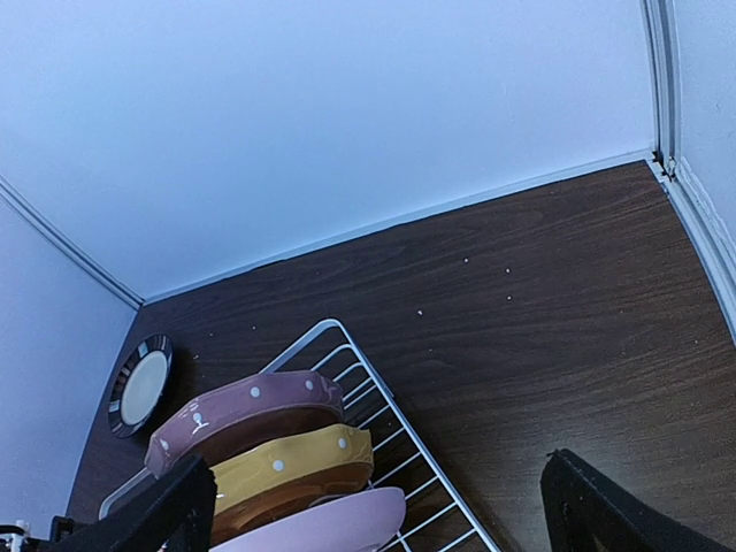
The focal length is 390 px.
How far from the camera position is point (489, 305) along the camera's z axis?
41.6 centimetres

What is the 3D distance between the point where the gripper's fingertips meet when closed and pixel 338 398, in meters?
0.24

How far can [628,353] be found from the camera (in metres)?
0.30

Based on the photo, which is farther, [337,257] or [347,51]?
[337,257]

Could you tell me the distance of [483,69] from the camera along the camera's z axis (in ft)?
1.33

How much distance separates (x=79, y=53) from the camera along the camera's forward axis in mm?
411

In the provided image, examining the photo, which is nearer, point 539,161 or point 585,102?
point 585,102

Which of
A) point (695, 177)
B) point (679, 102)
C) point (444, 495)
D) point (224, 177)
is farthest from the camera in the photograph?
point (224, 177)

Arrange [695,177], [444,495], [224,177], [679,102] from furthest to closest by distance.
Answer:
[224,177], [695,177], [679,102], [444,495]

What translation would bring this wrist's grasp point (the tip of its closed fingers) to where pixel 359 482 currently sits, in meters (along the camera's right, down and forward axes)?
(-0.013, 0.114, 0.192)

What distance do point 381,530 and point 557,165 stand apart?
0.49 m

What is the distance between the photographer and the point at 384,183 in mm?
555

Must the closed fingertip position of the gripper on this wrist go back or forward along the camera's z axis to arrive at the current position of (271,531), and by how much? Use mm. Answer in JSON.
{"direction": "forward", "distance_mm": 77}

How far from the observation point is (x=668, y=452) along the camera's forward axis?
0.23 m

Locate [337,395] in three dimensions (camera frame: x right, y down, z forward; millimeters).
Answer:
(-31, 103, 321)

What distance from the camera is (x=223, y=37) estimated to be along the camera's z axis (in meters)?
0.41

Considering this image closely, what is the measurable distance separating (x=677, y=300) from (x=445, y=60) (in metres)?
0.36

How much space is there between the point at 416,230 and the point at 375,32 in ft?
0.90

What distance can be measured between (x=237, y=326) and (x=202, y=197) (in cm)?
22.8

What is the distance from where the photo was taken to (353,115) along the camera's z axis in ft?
1.57

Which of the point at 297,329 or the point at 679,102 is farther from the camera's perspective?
the point at 297,329

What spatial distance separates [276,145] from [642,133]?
515 mm

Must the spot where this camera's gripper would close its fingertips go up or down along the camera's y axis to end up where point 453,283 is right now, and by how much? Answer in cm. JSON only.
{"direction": "up", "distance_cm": 4.3}

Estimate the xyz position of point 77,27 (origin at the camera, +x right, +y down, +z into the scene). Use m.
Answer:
(-0.437, -0.364, 0.377)

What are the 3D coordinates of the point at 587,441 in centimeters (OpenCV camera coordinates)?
(18.3, 14.4, 27.9)

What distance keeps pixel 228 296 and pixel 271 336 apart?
181mm

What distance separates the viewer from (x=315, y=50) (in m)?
0.41
